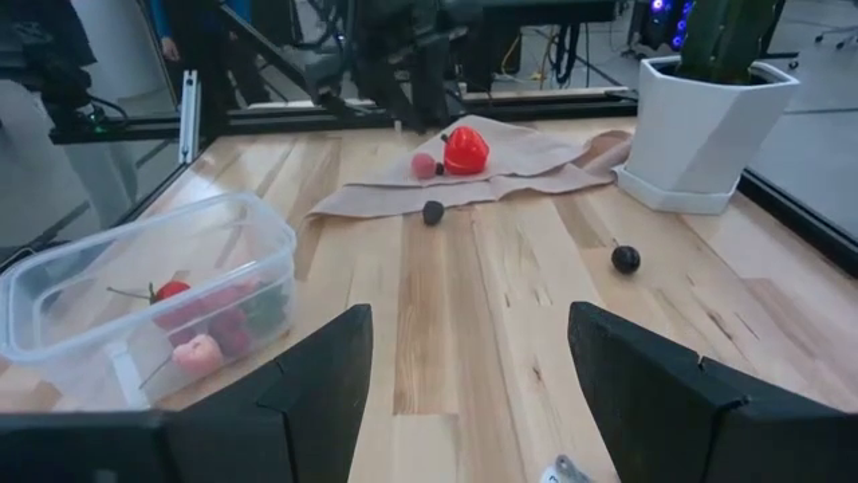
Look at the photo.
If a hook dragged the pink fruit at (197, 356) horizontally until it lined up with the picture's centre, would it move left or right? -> right
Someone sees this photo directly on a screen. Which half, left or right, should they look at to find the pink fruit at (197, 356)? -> left
